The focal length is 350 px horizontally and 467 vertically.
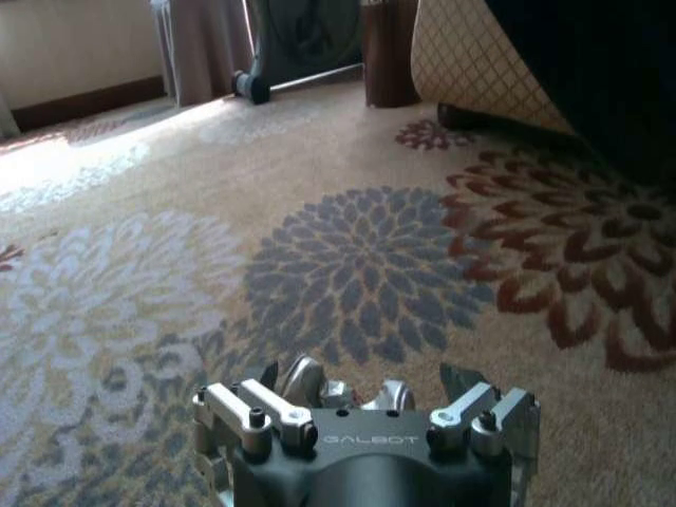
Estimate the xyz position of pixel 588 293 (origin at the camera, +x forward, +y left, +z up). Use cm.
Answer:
(36.9, -26.8, -3.0)

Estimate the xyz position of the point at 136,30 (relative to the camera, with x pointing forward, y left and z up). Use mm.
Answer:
(1918, 1148, 952)

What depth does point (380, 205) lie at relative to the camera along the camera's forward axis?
23.11 inches

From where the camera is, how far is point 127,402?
35.1cm

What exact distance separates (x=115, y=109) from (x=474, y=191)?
2.071m

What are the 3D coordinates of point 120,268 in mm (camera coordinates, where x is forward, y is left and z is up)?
(559, 360, -15)

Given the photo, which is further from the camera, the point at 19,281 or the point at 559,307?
the point at 19,281

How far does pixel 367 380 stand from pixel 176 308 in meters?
0.277

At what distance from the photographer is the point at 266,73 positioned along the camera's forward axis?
4.935ft

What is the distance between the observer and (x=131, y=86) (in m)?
1.967

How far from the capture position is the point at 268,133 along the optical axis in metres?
1.025

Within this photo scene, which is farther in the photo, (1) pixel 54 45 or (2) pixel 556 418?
(1) pixel 54 45

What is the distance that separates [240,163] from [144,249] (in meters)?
0.329

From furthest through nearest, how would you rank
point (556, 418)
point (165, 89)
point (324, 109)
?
point (165, 89) > point (324, 109) > point (556, 418)

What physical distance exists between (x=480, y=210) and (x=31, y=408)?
59.4cm

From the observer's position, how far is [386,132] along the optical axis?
87.3 centimetres

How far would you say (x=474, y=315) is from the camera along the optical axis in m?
0.369

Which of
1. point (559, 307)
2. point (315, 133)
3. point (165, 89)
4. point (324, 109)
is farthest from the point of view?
point (165, 89)

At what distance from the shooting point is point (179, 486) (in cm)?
28.0

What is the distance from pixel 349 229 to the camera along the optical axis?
0.542m

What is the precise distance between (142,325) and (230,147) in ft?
2.052

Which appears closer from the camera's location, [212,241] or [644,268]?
[644,268]

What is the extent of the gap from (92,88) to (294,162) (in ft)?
5.717
